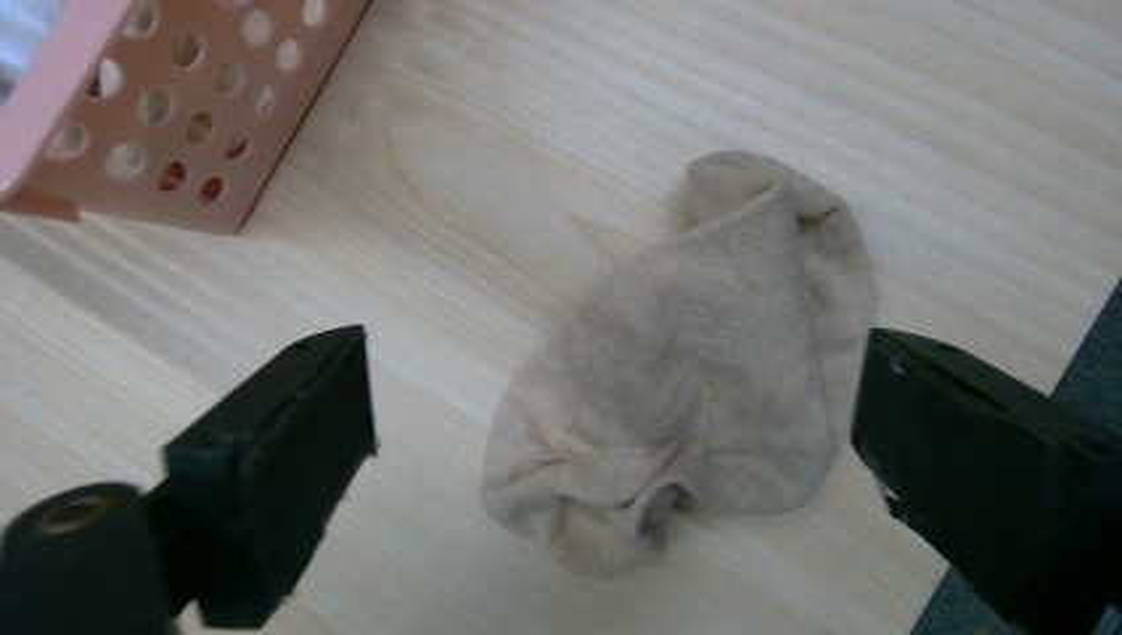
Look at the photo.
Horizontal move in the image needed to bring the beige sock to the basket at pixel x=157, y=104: left.
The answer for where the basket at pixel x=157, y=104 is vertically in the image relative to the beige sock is up.
